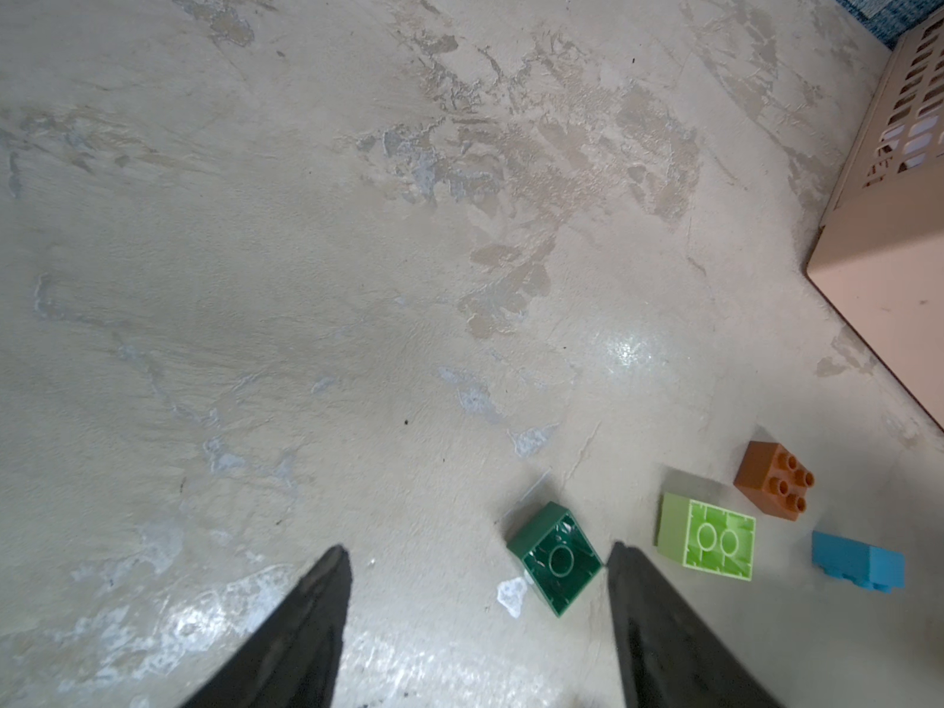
Tell me whether the jaws would still fall short of the upturned dark green brick located at (x=556, y=560) once pushed 8 cm along their axis. True or false? False.
Sideways adjustment for the upturned dark green brick located at (x=556, y=560)? (in cm) Answer in a sentence. Taken left-right from the claw, the upturned dark green brick located at (x=556, y=560) is located 3.2 cm to the right.
